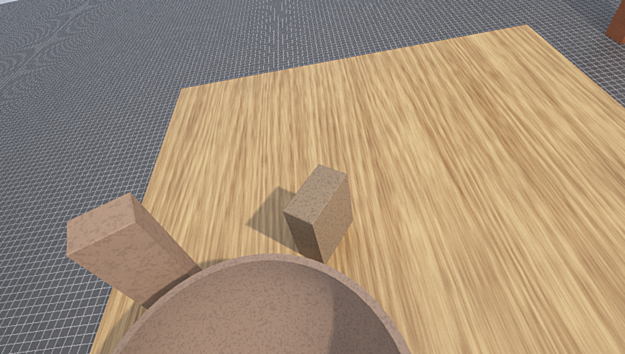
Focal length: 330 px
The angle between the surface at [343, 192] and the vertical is 0°.
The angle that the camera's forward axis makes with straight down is 42°.
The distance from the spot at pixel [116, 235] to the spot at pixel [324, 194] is 0.14 meters.
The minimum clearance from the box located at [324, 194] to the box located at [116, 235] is 0.08 meters.
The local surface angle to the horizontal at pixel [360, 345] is 57°.
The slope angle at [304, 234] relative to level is 90°.
